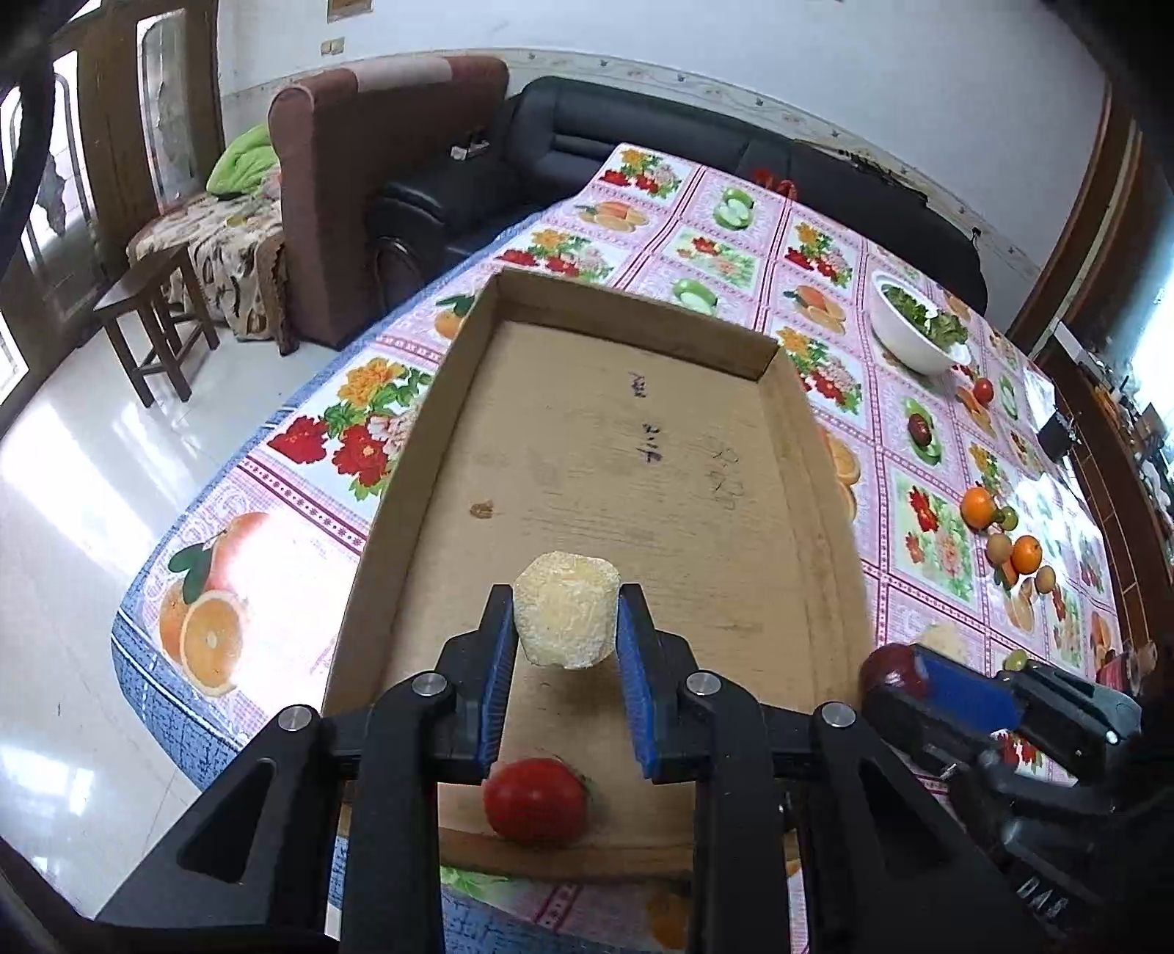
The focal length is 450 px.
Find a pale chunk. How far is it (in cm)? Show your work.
Location: (564, 597)
Endpoints: (560, 665), (569, 553)
Apparent size = sqrt((569 - 560)**2 + (665 - 553)**2) = 112 px
Actual size ~ 3.0 cm
Distance = focal length * actual size / apparent size = 450 * 3.0 / 112 = 12.1 cm
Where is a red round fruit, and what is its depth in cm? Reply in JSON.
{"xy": [536, 803], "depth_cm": 11.4}
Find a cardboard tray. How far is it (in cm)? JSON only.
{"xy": [646, 435], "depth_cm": 25.1}
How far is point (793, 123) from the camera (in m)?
1.083
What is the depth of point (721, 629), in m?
0.188
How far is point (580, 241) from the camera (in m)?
0.394
